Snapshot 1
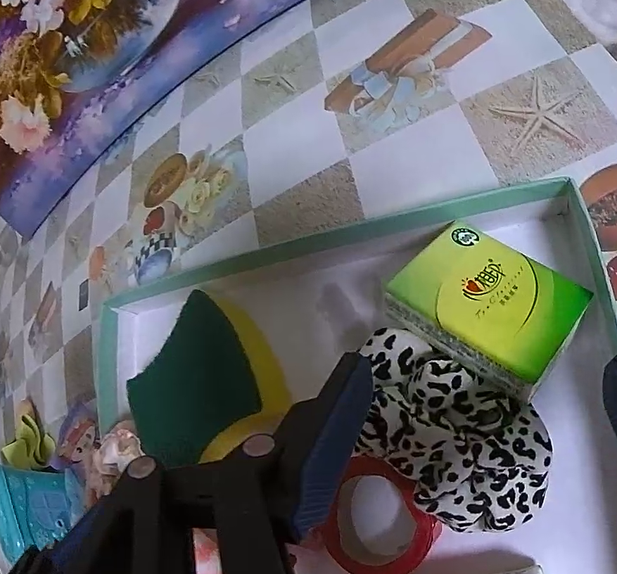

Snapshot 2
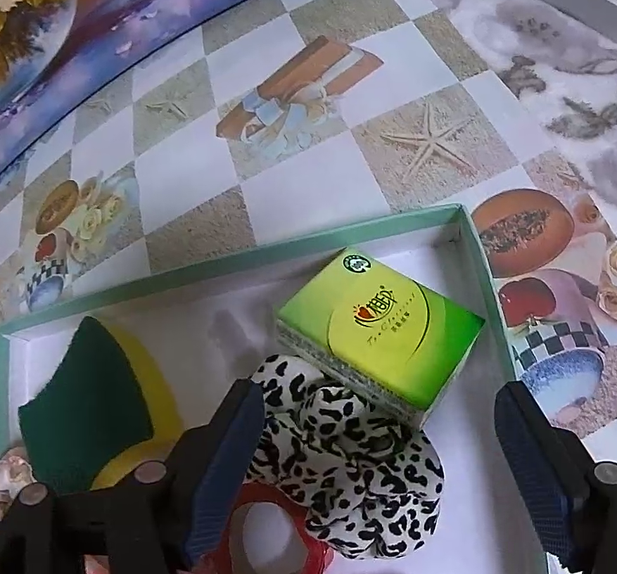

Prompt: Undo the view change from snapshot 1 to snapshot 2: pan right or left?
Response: Left.

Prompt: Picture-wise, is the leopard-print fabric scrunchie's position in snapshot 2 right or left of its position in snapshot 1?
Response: Left.

